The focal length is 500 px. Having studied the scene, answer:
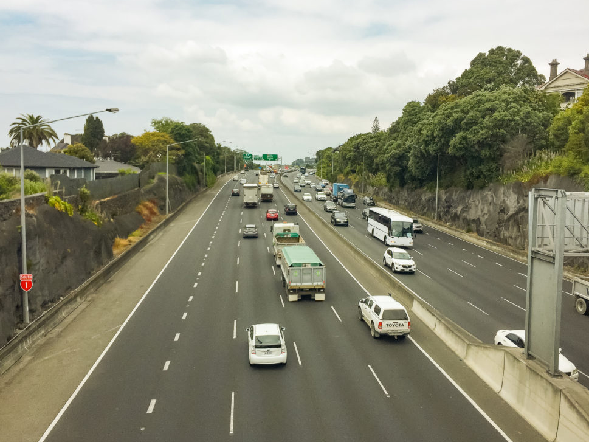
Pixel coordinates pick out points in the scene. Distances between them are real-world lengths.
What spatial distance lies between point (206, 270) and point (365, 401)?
78.9 feet

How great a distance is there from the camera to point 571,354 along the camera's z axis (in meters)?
23.1

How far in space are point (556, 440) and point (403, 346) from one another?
9355 millimetres

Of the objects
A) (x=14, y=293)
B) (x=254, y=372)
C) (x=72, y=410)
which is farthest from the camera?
(x=14, y=293)

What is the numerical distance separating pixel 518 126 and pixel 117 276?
4630 cm

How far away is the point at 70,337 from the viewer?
25.5 metres

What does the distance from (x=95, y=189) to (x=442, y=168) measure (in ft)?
163

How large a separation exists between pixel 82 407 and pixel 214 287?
681 inches

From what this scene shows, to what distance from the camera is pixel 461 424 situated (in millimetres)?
16450

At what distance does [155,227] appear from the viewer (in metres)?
57.1

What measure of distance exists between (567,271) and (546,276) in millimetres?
28332

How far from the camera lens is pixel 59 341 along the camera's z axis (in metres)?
25.0

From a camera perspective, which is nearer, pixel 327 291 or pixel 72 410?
pixel 72 410

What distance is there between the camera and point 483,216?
195 feet

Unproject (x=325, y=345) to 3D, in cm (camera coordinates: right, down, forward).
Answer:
(150, 605, 2415)

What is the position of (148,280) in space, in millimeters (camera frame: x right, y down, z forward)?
(-10845, 4430, 37029)

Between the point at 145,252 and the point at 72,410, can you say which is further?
the point at 145,252

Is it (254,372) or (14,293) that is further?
(14,293)

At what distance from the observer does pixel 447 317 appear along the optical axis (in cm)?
2873

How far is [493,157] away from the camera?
5956 cm

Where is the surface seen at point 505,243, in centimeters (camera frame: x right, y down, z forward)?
(2262, 242, 5326)

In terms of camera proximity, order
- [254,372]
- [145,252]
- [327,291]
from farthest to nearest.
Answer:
1. [145,252]
2. [327,291]
3. [254,372]

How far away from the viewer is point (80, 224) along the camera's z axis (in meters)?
37.2
